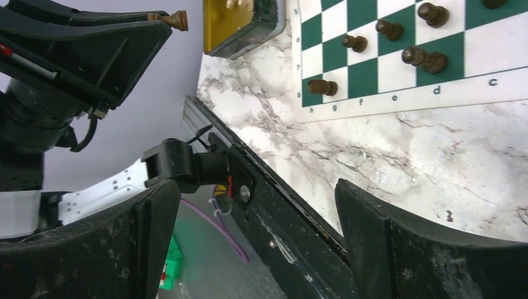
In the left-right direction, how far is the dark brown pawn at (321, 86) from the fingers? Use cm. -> 6.8 cm to the right
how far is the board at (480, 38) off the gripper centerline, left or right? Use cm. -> 16.6 cm to the right
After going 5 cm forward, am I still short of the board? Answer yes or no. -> yes
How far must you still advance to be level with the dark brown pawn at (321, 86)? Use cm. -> about 16.5 cm
